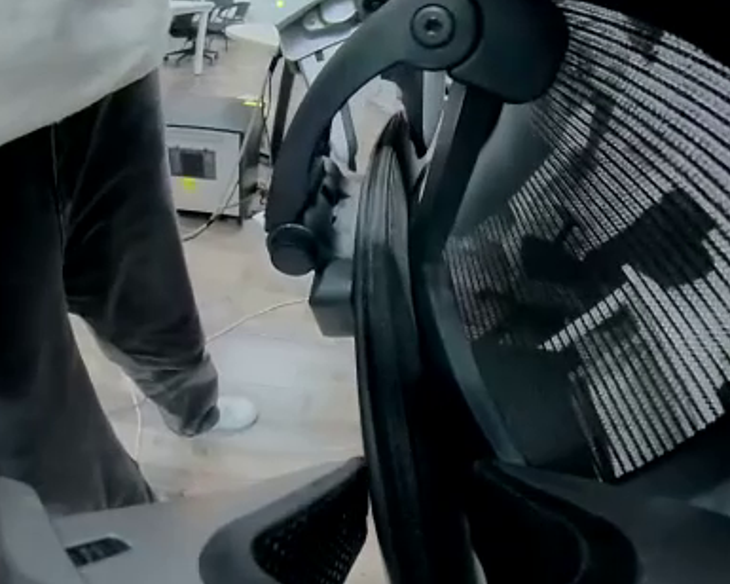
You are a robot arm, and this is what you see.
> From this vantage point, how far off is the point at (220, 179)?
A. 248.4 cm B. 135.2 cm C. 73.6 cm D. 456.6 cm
B
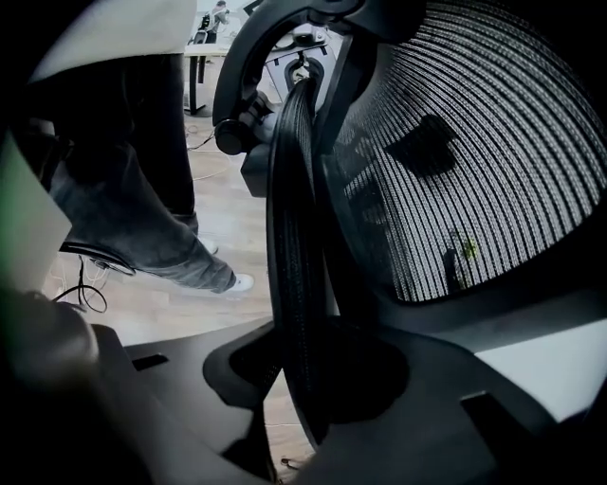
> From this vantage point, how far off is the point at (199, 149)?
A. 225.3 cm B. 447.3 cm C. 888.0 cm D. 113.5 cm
D
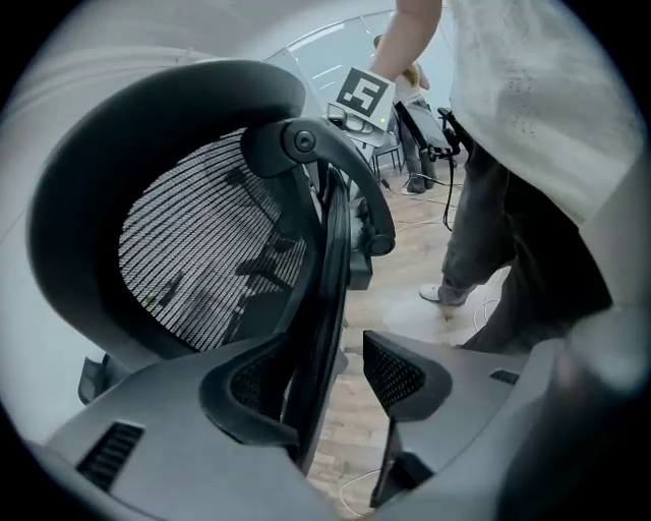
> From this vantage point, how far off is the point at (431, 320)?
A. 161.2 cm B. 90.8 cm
B
